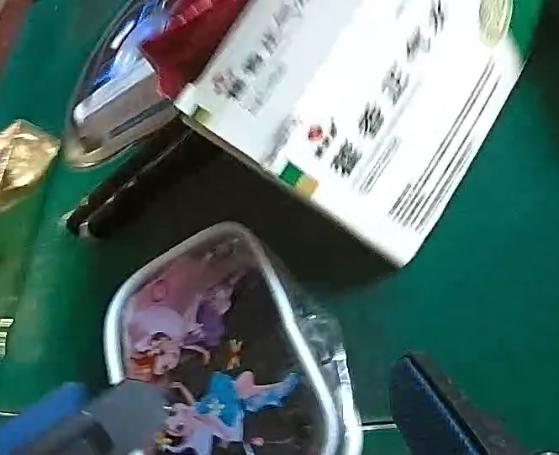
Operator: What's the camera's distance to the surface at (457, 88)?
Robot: 0.142m.
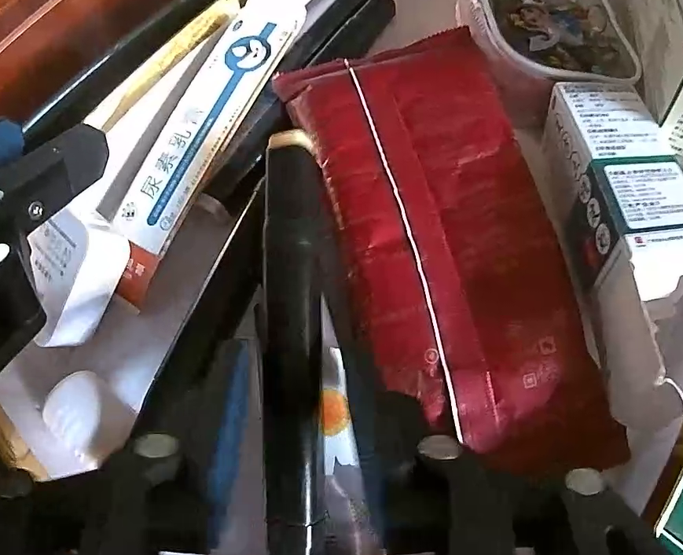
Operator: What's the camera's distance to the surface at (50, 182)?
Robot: 0.106m.
